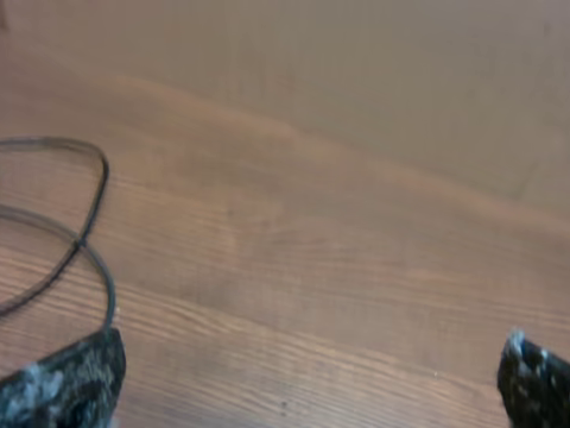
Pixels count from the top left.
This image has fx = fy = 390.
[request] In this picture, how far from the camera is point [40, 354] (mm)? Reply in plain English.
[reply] Somewhere near 231 mm.
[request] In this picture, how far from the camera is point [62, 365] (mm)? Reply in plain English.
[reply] Somewhere near 76 mm.
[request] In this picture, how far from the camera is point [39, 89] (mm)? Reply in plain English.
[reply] Somewhere near 482 mm.
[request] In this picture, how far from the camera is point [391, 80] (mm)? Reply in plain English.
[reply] Somewhere near 528 mm.
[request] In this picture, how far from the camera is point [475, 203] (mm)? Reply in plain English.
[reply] Somewhere near 534 mm.
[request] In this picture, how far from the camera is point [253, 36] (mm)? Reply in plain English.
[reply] Somewhere near 529 mm.
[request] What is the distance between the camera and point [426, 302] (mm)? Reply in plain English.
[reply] Somewhere near 341 mm.
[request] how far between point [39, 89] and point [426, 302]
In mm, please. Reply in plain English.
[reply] Looks like 498 mm.
